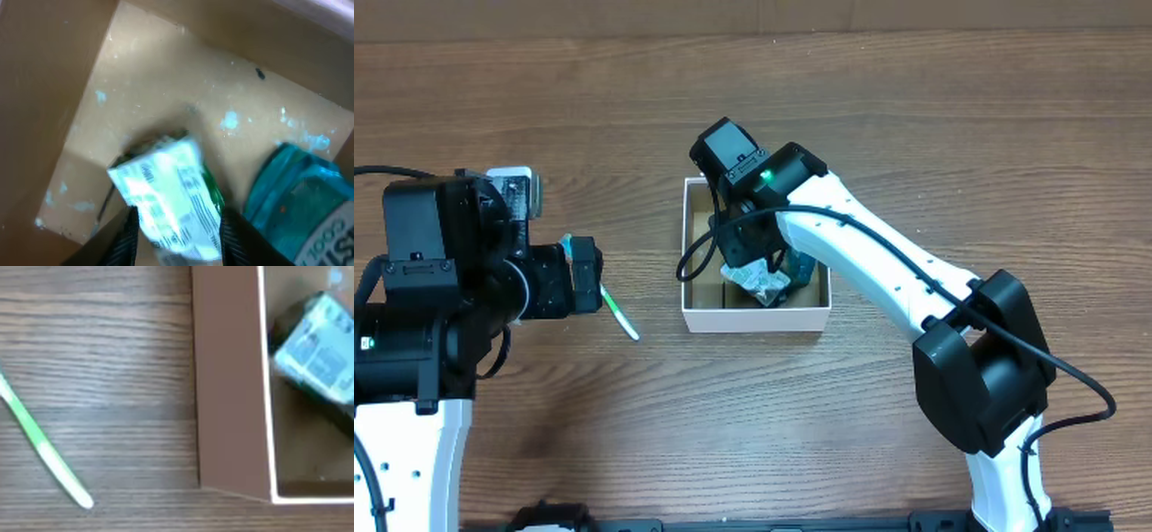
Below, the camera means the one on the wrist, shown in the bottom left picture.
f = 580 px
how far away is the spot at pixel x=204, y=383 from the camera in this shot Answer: 36.4 centimeters.
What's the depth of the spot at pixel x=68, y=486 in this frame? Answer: 34.5 centimeters.
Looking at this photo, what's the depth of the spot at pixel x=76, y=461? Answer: 35.4 centimeters.
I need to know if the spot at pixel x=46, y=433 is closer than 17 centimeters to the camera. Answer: No.
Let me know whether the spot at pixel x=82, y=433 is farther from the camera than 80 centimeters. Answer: No.
